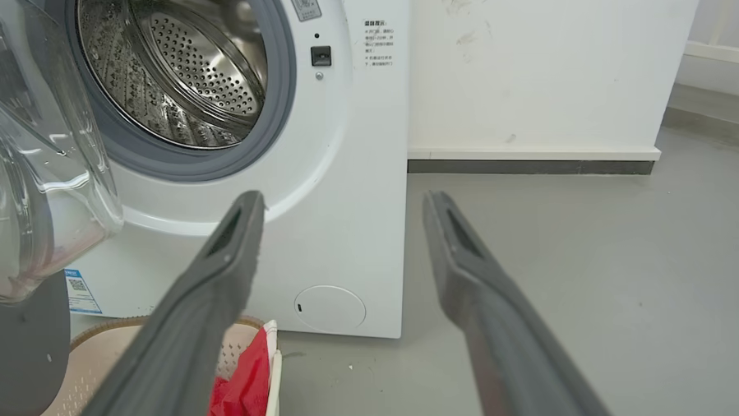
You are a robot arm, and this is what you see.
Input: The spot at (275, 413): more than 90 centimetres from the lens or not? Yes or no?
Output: No
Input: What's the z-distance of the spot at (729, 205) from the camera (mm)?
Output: 1005 millimetres
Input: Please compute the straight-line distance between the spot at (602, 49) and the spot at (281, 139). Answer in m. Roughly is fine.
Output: 0.84 metres
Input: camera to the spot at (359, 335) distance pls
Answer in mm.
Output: 681 millimetres
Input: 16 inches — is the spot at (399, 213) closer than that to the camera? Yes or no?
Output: No
